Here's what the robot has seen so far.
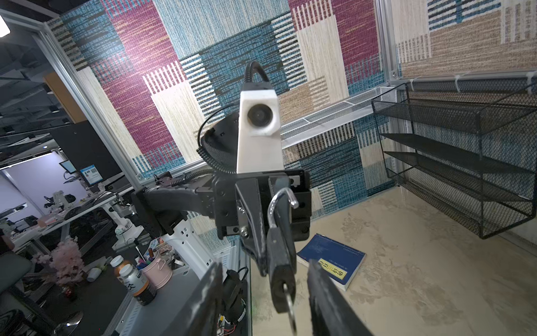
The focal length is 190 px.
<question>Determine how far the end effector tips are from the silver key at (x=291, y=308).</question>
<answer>0.022 metres</answer>
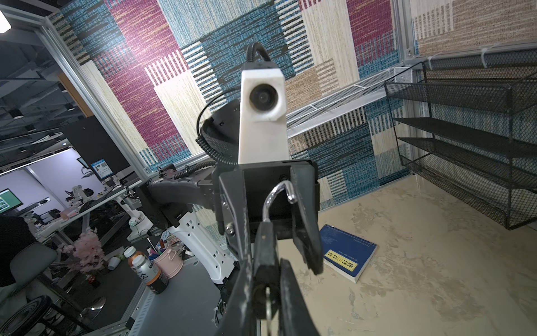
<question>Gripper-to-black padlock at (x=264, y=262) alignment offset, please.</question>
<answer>right by 0.001 metres and up by 0.018 metres</answer>
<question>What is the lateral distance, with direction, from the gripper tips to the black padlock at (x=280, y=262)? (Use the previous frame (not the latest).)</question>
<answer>right by 0.009 metres</answer>
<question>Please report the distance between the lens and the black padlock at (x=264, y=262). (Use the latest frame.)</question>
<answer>0.080 metres</answer>
